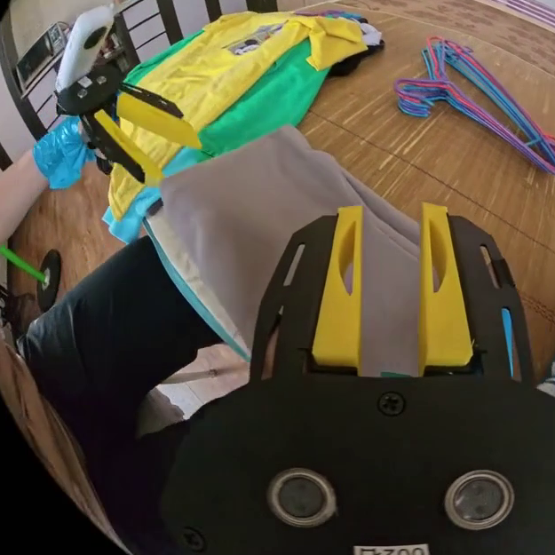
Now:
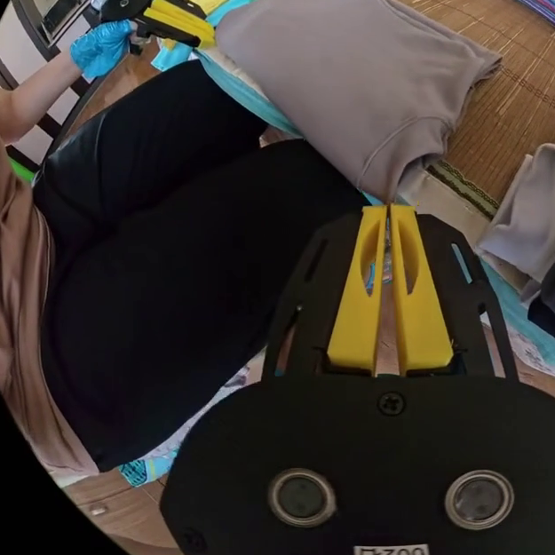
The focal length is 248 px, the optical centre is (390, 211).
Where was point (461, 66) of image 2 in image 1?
hidden
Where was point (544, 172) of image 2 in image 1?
hidden
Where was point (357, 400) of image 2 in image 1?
on the gripper
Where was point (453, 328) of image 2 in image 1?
on the gripper
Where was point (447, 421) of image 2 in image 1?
on the gripper
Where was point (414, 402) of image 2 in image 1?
on the gripper
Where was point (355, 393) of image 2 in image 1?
on the gripper
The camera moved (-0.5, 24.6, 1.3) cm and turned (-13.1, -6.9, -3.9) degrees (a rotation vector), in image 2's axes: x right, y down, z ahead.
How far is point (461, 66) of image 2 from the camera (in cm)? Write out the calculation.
In image 1: hidden, so can't triangulate
Estimated depth ≈ 29.1 cm
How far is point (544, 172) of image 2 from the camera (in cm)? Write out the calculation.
In image 1: hidden, so can't triangulate
Estimated depth ≈ 23.0 cm
